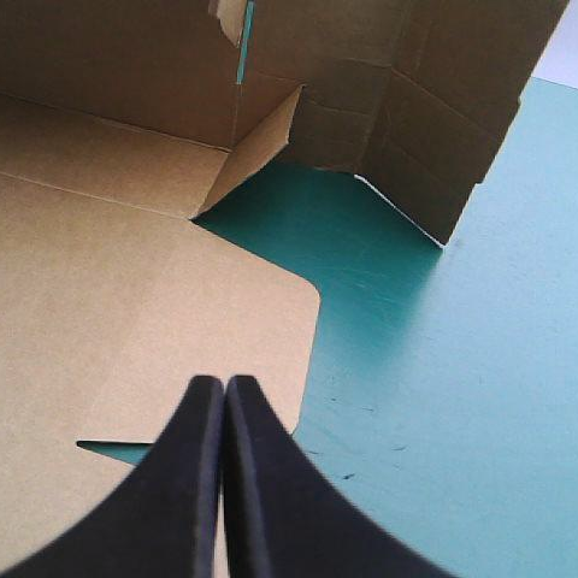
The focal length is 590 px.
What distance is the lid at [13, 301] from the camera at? Roughly 0.345 m.
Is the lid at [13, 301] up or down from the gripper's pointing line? Down.
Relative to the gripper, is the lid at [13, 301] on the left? Yes
